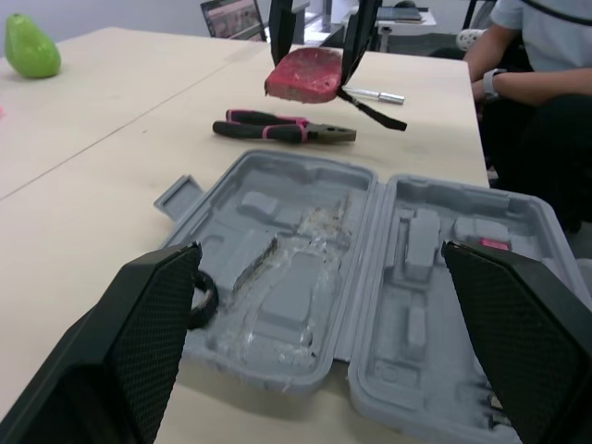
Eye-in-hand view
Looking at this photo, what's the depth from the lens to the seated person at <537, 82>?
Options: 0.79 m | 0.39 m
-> 0.79 m
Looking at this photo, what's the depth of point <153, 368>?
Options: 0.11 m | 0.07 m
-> 0.07 m
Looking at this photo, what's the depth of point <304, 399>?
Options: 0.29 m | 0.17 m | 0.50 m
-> 0.17 m
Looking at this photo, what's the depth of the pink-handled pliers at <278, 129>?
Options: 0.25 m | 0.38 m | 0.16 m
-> 0.38 m
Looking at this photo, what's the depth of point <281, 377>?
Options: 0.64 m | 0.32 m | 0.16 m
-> 0.16 m
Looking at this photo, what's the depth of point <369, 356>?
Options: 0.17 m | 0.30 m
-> 0.17 m
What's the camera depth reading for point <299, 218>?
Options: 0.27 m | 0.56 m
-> 0.27 m
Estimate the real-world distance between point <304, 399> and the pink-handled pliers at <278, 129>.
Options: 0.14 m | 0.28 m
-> 0.28 m
